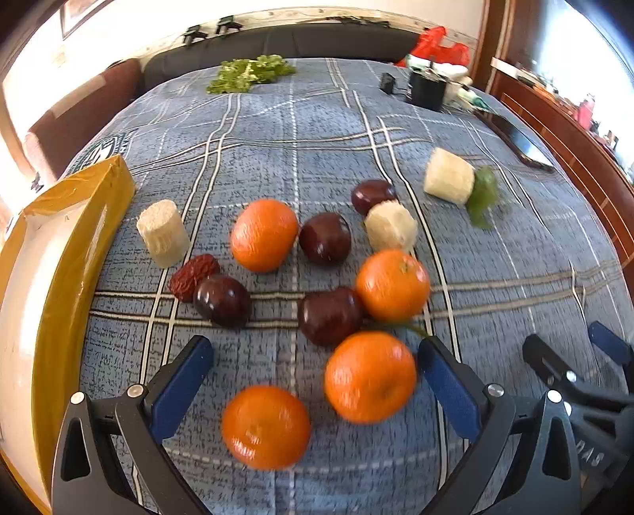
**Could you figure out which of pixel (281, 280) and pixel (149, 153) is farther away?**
Pixel (149, 153) is deeper.

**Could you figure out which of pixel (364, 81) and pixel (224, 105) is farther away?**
Pixel (364, 81) is deeper.

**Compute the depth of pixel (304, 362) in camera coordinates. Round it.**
11cm, roughly.

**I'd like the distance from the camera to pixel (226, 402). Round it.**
About 9cm.

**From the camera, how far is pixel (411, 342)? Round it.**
Pixel (411, 342) sits about 11cm away.

